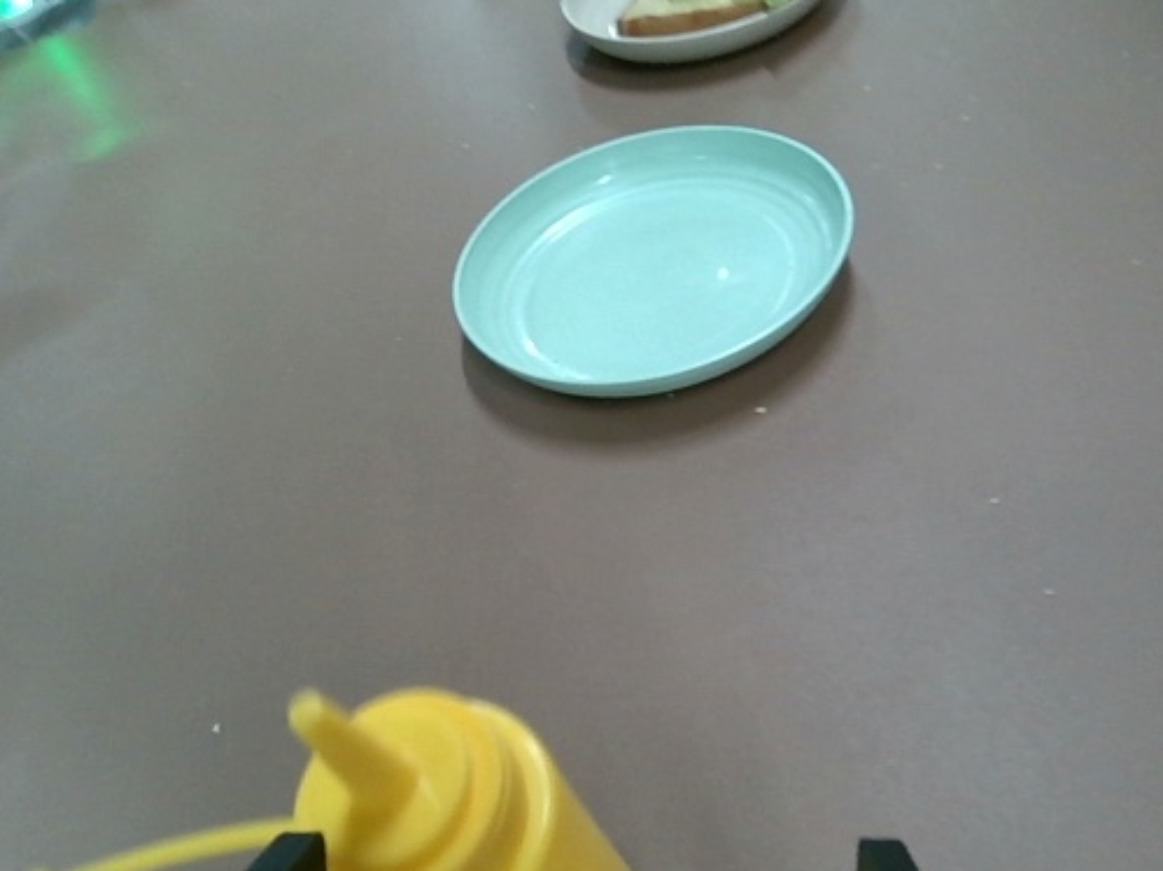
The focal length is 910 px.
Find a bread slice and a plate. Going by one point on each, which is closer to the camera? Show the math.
Bread slice: pixel (698, 3), depth ≈ 59.0 cm
Plate: pixel (663, 257), depth ≈ 46.0 cm
Comparison: 46.0 < 59.0
Closer: plate
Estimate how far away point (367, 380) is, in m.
0.461
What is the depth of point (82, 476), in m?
0.463
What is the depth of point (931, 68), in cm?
53.0
